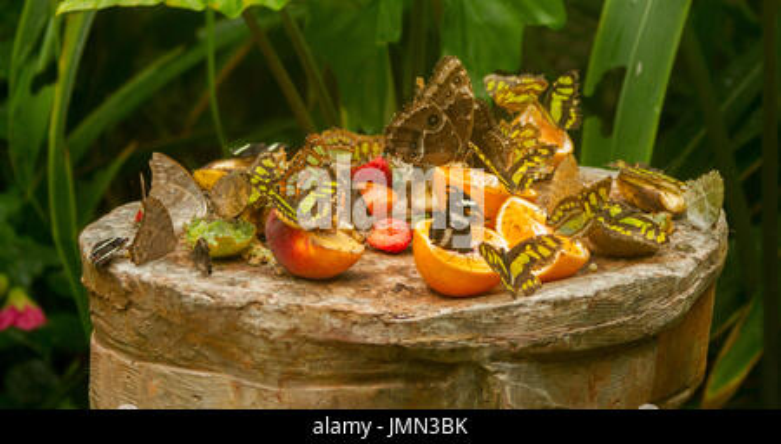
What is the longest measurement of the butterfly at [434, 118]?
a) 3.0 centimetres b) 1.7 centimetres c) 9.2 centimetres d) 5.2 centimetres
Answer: c)
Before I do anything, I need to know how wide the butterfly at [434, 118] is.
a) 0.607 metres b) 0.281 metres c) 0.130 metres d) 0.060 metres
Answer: d)
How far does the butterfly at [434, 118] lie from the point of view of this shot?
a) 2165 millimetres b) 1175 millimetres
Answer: b)
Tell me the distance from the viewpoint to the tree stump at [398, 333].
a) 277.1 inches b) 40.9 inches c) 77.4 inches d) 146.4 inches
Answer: b)
